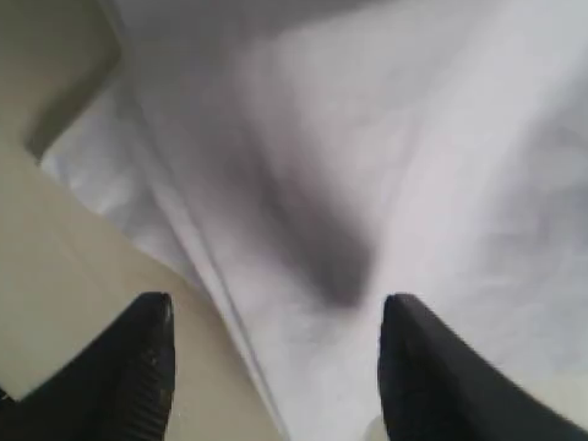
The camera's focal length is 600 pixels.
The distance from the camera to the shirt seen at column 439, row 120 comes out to 152 mm.
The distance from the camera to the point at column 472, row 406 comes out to 82 mm.
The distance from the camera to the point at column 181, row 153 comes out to 156 mm.
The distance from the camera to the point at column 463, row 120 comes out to 153 mm.
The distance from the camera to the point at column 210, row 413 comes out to 194 mm.
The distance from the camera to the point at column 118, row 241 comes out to 169 mm.
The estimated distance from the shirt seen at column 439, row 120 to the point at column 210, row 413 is 113 mm.
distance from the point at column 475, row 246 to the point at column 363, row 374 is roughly 50 mm
